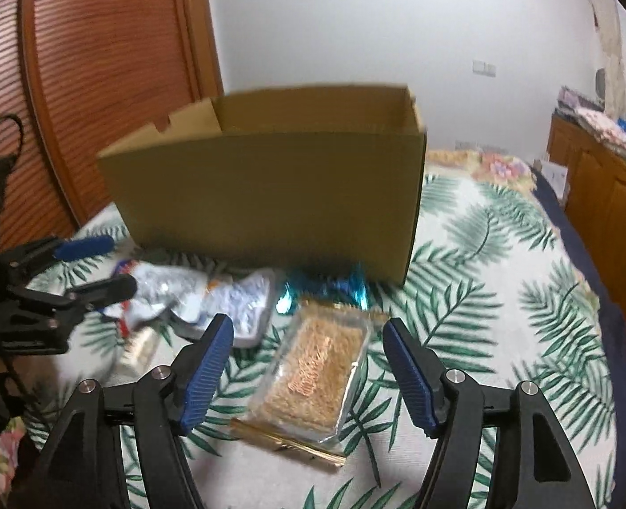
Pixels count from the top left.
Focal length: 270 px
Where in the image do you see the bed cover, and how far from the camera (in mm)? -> (514, 309), 173 millimeters
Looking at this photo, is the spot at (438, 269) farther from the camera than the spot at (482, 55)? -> no
